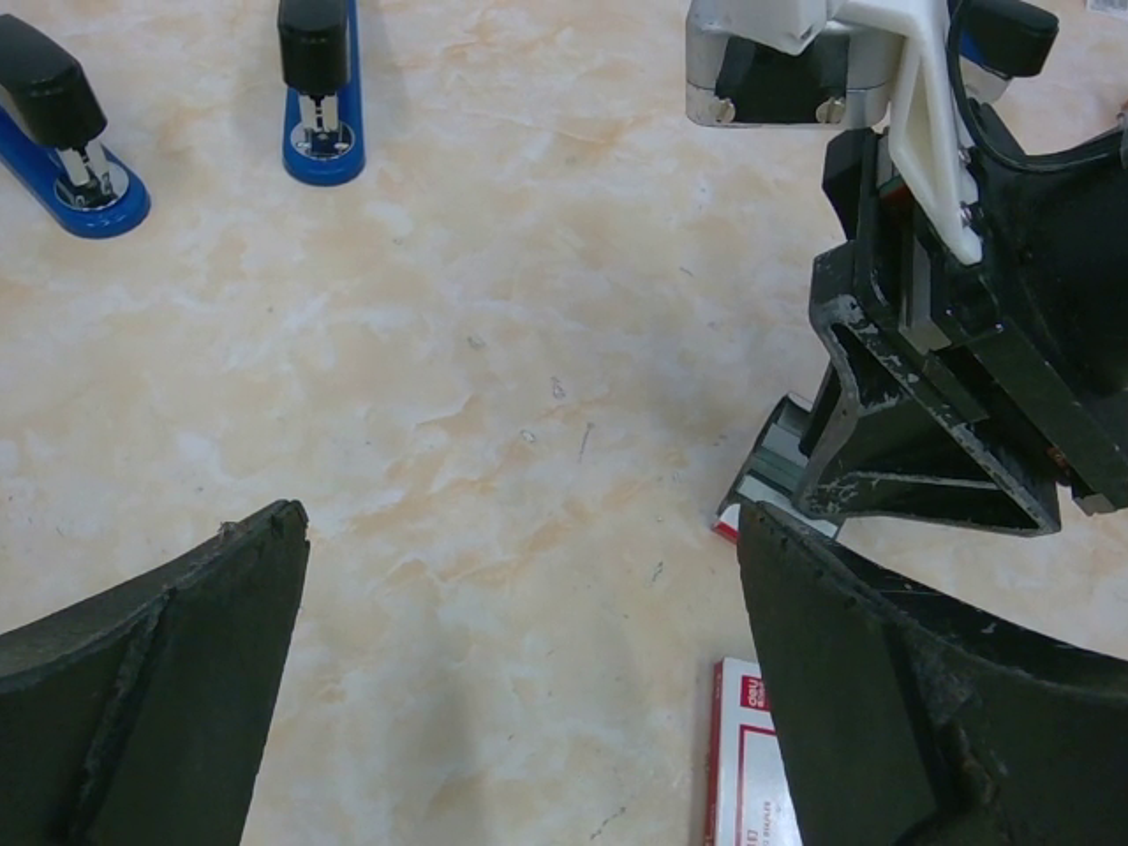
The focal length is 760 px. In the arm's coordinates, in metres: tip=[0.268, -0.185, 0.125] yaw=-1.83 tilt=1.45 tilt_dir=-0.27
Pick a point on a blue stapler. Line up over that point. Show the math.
Blue stapler: at (0, 71)
Spot straight below the gripper: (476, 676)
Gap right in the picture ≈ -0.183 m
Gap up in the picture ≈ 0.187 m
Picture right, in the arm's axes = (cos(yaw), sin(yaw)) = (cos(-1.83), sin(-1.83)) = (-0.256, -0.967)
Picture up, in the arm's axes = (-sin(yaw), cos(yaw)) = (0.967, -0.256)
Move = gap right × picture right + gap up × picture up = -0.183 × (-0.256, -0.967) + 0.187 × (0.967, -0.256) = (0.228, 0.129) m
New position = tip + move = (0.268, -0.185) + (0.228, 0.129) = (0.496, -0.056) m
Distance to move = √(0.228² + 0.129²) = 0.262 m
Lined up to begin with (within 0.02 m)? 0.262 ≥ 0.02, so no
